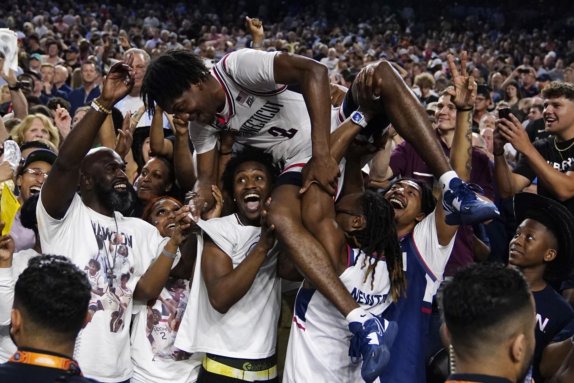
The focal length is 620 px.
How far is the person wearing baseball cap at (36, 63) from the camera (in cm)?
920.3
